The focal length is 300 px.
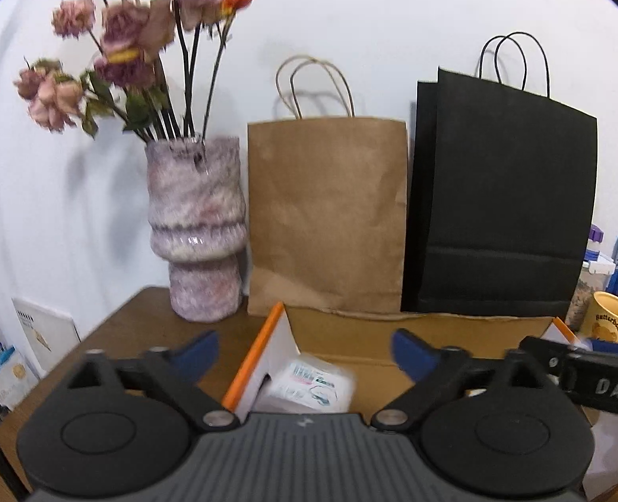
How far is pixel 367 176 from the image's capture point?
338 millimetres

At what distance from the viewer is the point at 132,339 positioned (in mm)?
326

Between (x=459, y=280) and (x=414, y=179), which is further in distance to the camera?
(x=414, y=179)

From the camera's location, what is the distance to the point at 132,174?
440mm

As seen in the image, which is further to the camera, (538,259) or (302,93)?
(302,93)

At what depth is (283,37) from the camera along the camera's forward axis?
344mm

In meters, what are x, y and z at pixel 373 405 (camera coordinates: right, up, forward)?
(0.062, -0.147, 0.250)

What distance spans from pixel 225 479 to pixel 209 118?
450 mm

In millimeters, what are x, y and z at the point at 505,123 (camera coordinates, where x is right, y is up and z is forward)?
(217, 143, 252)

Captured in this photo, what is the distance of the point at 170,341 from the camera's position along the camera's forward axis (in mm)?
332

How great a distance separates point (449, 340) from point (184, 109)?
480mm

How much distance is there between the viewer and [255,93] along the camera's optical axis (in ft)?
1.238

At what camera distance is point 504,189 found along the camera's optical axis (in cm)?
27.3

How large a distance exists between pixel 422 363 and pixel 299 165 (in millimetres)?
296

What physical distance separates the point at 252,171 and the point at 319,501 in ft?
1.239

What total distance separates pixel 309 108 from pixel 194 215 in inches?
8.36

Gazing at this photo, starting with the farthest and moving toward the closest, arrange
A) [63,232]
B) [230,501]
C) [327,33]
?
[63,232], [327,33], [230,501]

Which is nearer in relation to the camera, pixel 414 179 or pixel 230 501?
pixel 230 501

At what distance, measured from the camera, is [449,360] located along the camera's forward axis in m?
0.086

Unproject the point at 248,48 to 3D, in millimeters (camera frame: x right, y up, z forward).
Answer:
(-87, 298, 354)

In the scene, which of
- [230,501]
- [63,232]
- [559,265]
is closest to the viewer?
[230,501]

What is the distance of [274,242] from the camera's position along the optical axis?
386mm

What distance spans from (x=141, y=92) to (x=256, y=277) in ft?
0.936
